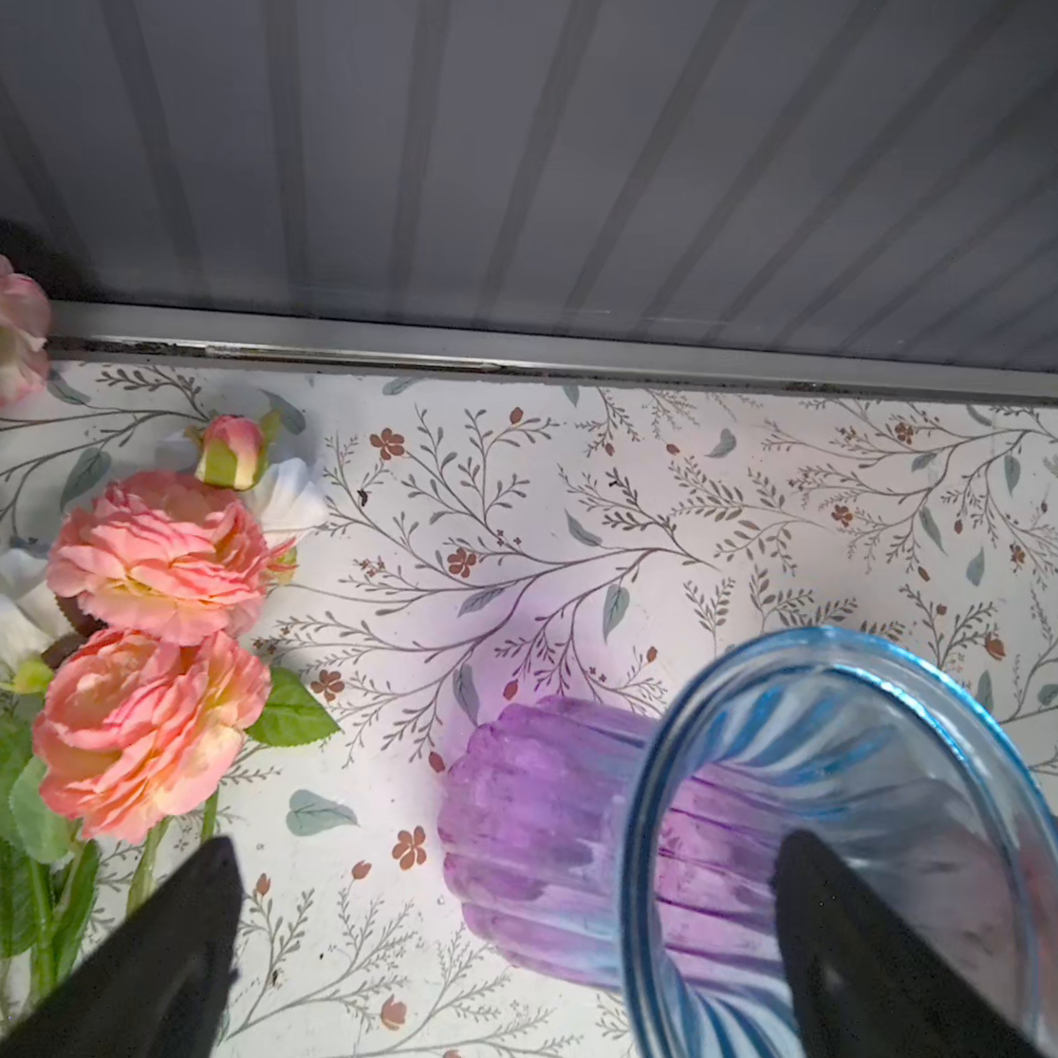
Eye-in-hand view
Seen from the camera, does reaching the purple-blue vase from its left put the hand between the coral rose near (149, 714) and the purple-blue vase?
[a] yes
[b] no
[a]
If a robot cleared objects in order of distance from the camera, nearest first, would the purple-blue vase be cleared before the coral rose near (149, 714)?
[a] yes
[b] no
[a]
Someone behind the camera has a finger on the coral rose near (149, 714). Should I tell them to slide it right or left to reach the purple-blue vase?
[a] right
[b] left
[a]
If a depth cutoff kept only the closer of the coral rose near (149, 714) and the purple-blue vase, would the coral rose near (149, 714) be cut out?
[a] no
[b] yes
[b]
